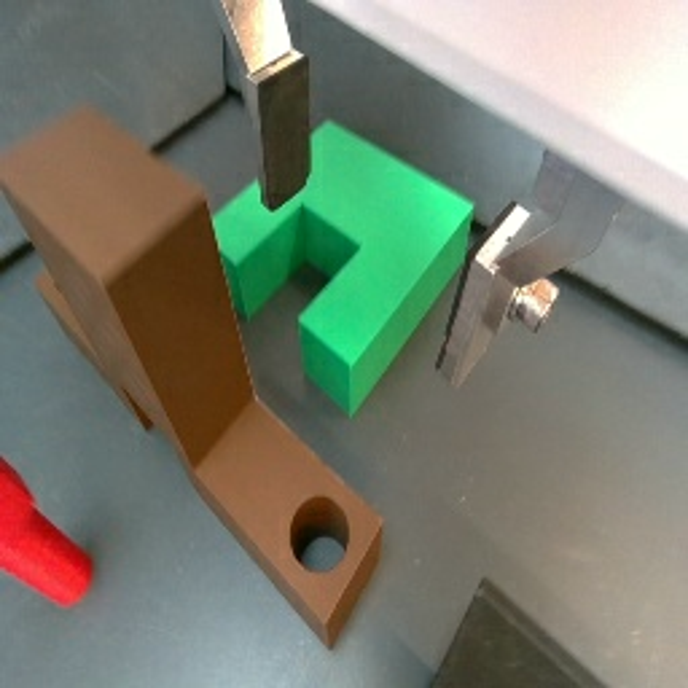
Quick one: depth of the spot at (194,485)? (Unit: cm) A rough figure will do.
17 cm
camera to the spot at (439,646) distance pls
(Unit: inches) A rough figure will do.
6 in
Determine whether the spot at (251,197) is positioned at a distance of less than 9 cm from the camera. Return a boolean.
false
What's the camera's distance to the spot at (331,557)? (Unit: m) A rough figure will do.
0.16 m
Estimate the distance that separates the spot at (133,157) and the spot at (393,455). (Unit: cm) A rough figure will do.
13 cm
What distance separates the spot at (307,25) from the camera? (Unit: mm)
292 mm
